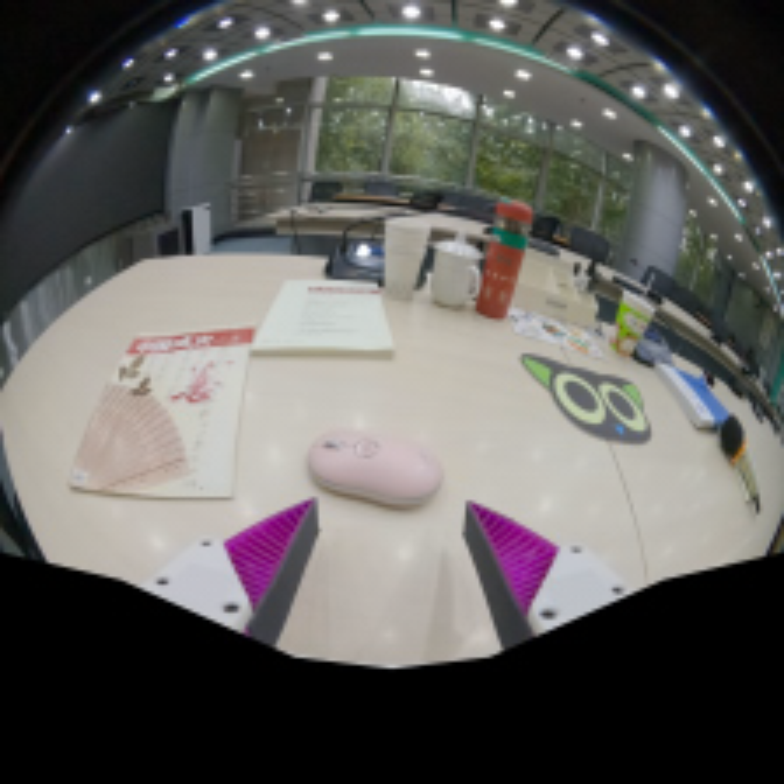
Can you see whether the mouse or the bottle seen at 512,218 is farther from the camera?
The bottle
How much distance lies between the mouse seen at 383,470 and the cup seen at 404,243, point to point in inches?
15.4 inches
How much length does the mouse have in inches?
4.0 inches
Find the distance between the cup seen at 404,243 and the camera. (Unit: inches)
18.4 inches
